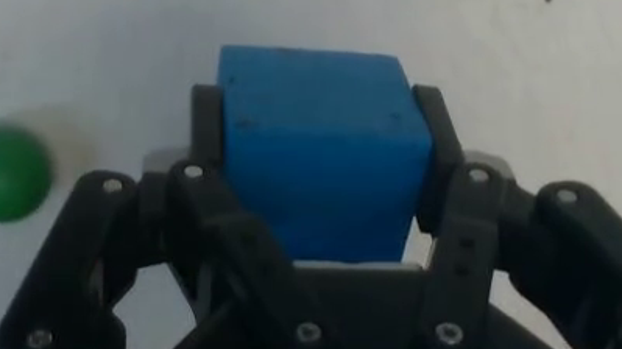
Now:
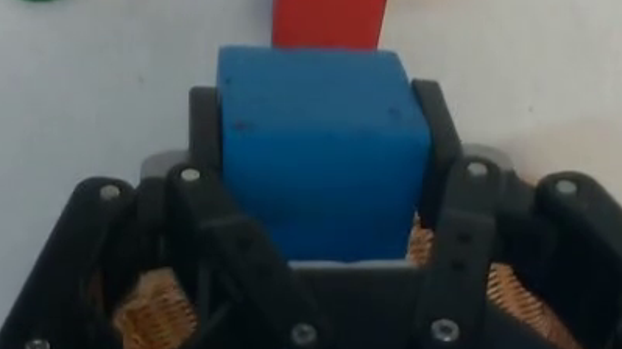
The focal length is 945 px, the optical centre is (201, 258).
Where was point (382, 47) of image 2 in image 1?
hidden
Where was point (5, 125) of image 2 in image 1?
out of view
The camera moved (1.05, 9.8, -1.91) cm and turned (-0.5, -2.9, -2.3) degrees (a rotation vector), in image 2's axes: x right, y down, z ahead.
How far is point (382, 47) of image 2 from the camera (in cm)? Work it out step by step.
Same point in image 1: hidden, so can't triangulate
Estimated depth ≈ 48.1 cm
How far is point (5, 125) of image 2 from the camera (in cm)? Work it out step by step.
Same point in image 1: out of view, so can't triangulate
Estimated depth ≈ 52.8 cm
